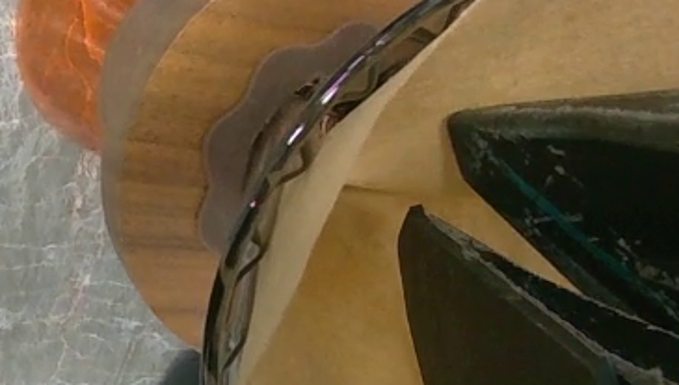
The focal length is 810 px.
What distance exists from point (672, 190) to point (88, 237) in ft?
0.818

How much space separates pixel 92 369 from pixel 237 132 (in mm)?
211

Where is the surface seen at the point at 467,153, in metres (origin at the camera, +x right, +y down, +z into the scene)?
(0.019, -0.006, 0.127)

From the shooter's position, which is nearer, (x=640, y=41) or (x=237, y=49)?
(x=640, y=41)

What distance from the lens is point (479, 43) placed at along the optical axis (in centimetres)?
11.6

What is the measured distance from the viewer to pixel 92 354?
33.0 cm

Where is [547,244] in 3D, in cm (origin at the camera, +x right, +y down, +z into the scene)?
(2.9, 0.7, 12.4)

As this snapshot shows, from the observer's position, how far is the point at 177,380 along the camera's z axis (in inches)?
13.75

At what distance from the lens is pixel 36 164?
28.6 cm

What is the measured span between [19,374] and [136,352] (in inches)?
1.98

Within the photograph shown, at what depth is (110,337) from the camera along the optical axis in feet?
1.090

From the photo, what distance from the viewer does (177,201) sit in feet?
0.525

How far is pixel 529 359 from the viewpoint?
0.325 feet

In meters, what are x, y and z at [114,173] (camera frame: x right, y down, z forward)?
(-0.044, -0.004, 0.154)

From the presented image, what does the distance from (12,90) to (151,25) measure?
12.6cm

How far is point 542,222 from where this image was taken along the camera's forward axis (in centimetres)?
12.2

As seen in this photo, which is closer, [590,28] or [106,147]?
[590,28]

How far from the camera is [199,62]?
151mm

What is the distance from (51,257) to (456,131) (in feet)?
0.732

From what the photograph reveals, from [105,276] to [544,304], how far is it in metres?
0.247
